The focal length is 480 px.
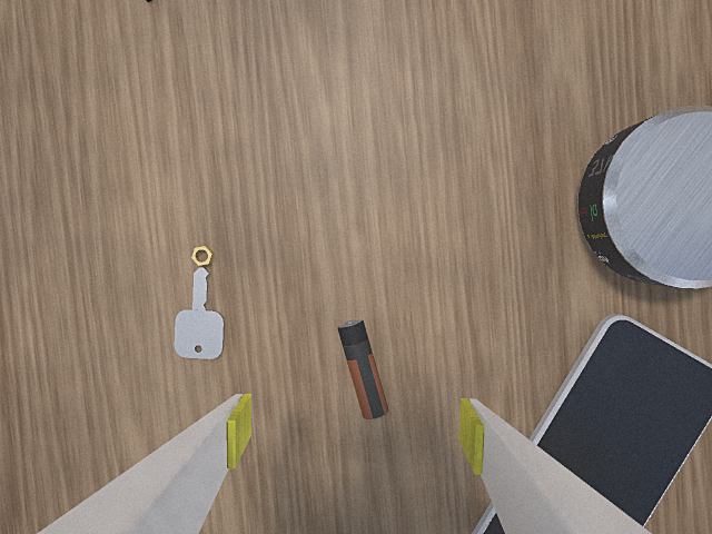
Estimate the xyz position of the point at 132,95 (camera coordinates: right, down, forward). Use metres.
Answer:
(-0.119, -0.092, 0.256)

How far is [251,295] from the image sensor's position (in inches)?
10.23

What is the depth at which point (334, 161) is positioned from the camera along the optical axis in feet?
0.84

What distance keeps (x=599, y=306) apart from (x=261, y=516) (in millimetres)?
217

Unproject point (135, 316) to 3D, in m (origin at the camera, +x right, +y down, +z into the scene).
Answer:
(-0.120, 0.027, 0.261)

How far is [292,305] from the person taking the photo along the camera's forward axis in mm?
260

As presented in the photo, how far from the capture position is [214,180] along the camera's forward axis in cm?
25.7

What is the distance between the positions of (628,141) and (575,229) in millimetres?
52

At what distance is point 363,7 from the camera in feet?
0.83

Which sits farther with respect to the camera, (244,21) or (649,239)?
(244,21)

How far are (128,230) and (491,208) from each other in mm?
195

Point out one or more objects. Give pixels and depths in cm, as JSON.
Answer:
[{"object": "key", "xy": [199, 324], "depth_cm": 25.8}, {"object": "phone", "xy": [625, 416], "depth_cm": 25.1}, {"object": "battery", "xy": [363, 369], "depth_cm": 24.6}, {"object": "can", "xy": [653, 199], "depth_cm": 22.0}, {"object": "nut", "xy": [197, 255], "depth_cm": 25.7}]

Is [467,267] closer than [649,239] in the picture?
No

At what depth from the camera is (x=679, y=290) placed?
0.26 m

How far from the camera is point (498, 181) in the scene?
0.837ft

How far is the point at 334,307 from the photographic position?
10.21 inches

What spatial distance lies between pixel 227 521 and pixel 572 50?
31.4cm
